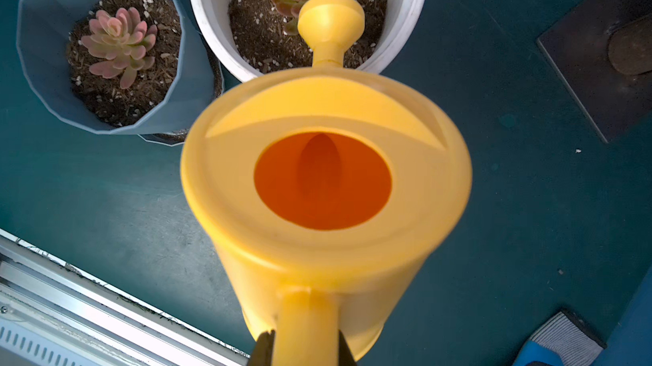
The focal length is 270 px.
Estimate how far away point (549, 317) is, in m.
0.357
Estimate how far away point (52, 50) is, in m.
0.240
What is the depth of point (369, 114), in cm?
9.3
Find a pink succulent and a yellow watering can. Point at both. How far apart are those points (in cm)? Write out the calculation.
Pink succulent: pixel (120, 40), depth ~ 23.3 cm
Yellow watering can: pixel (296, 128), depth ~ 9.0 cm
Difference across the image ~ 18.3 cm
Depth difference = 23.3 - 9.0 = 14.3 cm
Total distance = sqrt(difference across the image**2 + depth difference**2) = sqrt(18.3**2 + 14.3**2) = 23.2 cm
